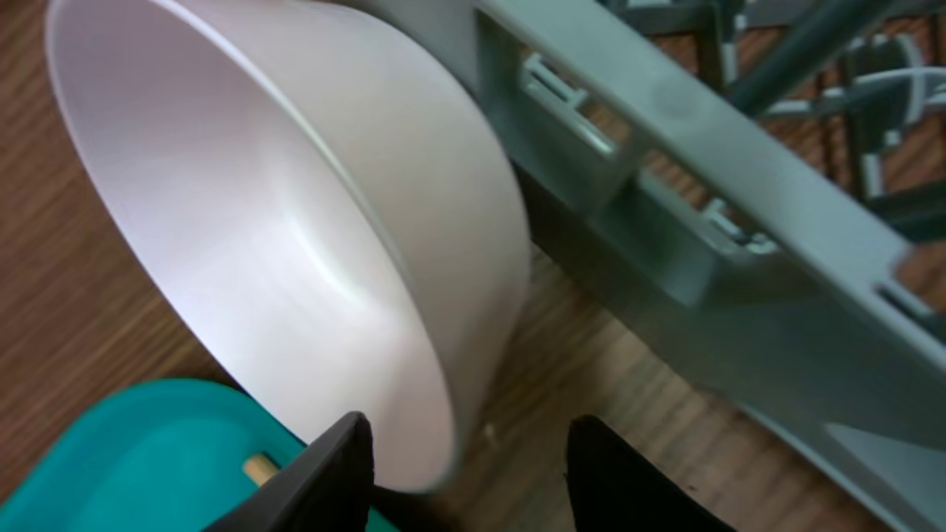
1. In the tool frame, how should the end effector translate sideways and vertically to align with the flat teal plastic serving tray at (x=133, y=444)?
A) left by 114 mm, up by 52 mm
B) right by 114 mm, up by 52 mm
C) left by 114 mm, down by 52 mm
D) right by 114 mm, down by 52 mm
C
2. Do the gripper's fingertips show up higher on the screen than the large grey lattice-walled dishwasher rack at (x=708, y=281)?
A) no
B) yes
A
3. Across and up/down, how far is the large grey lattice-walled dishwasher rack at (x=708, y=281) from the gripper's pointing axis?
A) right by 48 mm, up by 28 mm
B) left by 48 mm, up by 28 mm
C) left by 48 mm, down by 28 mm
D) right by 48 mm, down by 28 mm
A
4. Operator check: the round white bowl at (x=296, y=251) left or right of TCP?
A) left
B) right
A
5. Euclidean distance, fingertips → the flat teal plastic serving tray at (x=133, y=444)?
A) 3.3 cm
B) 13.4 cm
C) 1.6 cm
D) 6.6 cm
B
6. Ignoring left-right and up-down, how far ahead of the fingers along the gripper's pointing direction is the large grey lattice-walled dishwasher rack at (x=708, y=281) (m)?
0.014 m
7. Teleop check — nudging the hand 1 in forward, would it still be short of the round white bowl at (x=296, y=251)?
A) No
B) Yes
B
